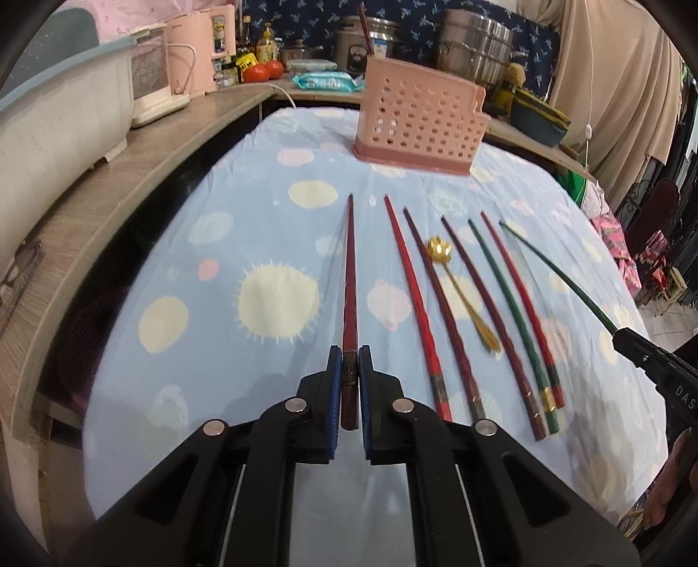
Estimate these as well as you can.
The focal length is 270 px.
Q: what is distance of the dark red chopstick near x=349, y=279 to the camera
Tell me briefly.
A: 19.6 cm or so.
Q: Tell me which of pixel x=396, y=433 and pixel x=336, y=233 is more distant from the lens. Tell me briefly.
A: Pixel x=336, y=233 is further.
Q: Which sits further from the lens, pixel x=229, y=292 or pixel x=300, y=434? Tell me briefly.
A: Pixel x=229, y=292 is deeper.
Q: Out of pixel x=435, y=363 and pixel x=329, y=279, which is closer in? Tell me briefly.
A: pixel x=435, y=363
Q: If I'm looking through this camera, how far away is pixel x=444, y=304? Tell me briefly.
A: It's about 20.0 cm away.
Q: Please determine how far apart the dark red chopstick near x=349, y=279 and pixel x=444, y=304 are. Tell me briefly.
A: Looks like 7.7 cm.
